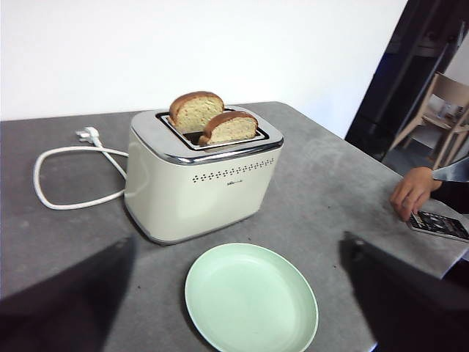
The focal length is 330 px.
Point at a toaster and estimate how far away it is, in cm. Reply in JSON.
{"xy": [198, 175], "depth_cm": 47.7}
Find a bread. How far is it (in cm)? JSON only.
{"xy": [196, 111], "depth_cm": 54.2}
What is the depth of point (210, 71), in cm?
101.5
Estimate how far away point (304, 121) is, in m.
1.17
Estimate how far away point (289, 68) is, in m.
1.23
